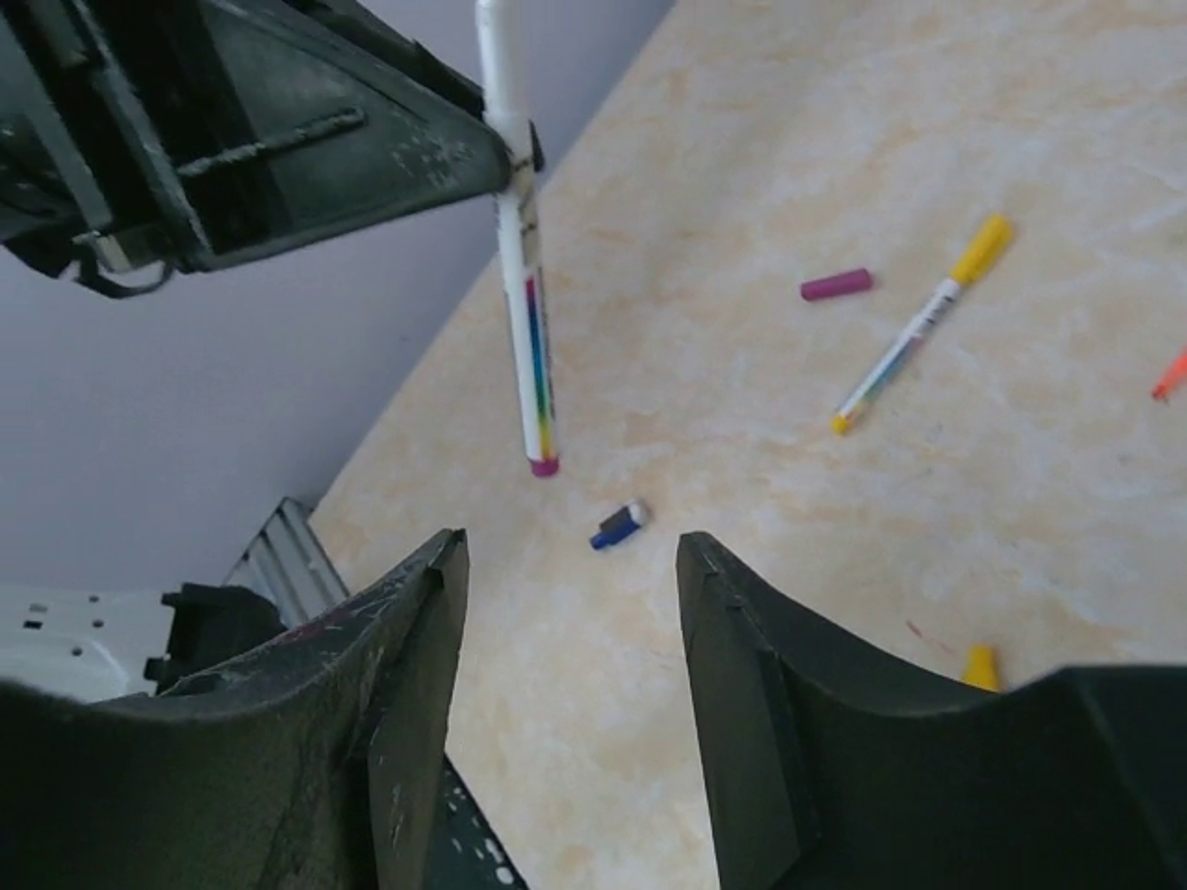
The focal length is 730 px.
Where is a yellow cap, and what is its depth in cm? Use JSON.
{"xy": [995, 236], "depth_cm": 37.6}
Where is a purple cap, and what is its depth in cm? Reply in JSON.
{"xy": [850, 282], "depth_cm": 42.2}
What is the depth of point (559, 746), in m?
0.409
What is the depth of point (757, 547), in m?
0.389
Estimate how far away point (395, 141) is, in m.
0.166
